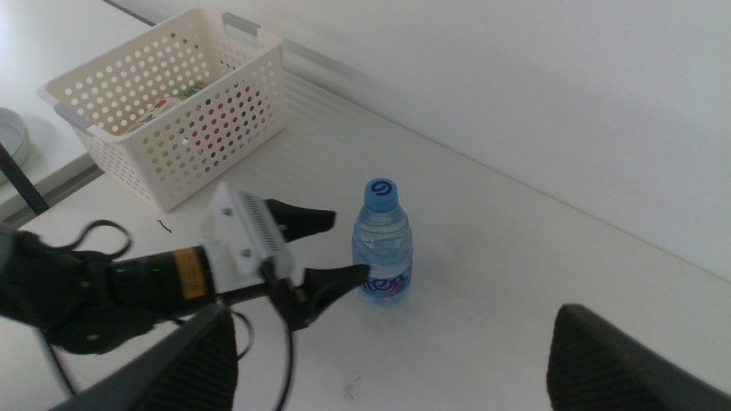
Query: In a straight line, how far is the bottle at (382, 232) from the fingertips, in centimetres?
Result: Something like 38.3cm.
